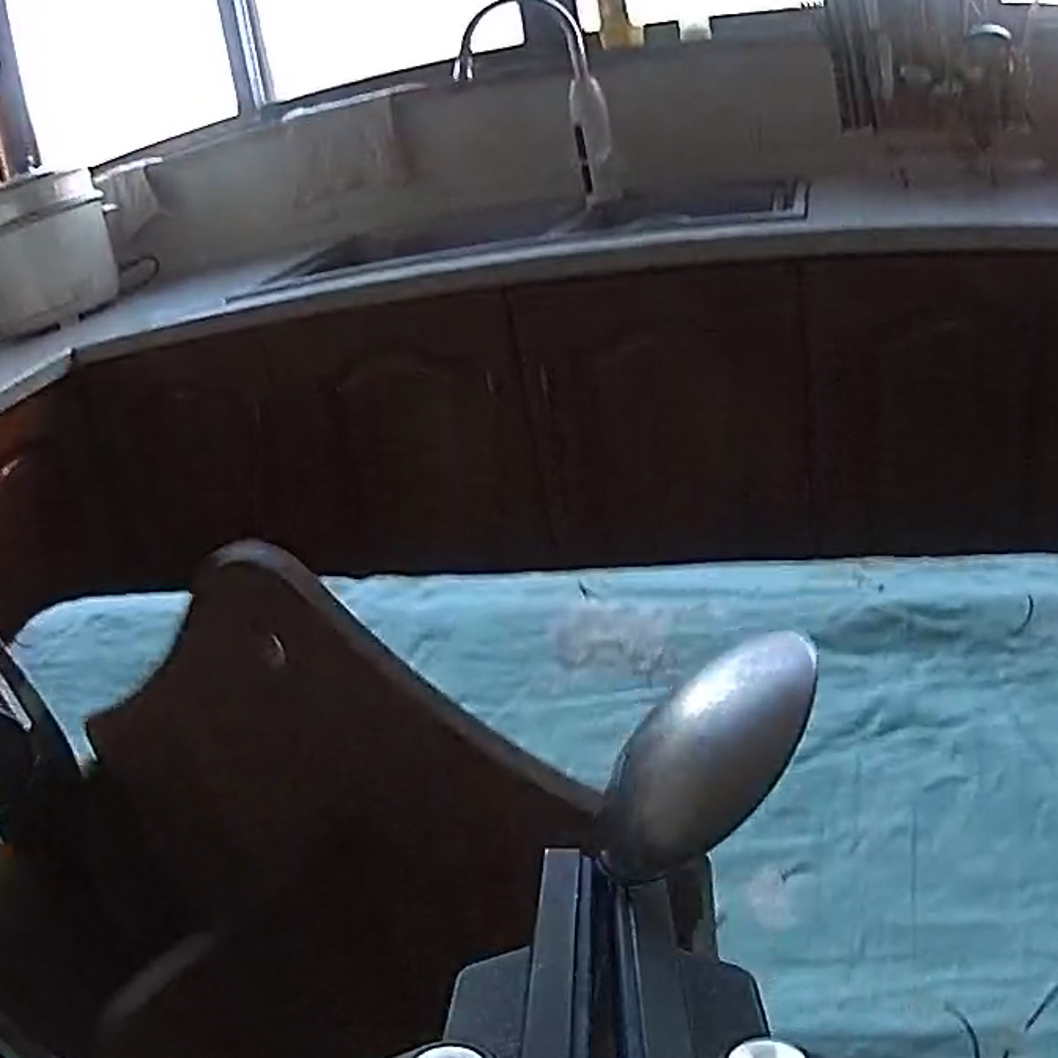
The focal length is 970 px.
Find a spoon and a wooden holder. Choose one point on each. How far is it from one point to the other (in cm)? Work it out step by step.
Spoon: at (713, 745), depth ≈ 11.2 cm
Wooden holder: at (270, 792), depth ≈ 16.2 cm
Difference across the image ≈ 7.2 cm
Depth difference = 16.2 - 11.2 = 5.0 cm
Straight-line distance = sqrt(difference across the image^2 + depth difference^2) = sqrt(7.2^2 + 5.0^2) = 8.8 cm
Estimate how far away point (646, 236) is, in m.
1.092
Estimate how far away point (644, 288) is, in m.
1.091
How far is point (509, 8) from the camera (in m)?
1.534
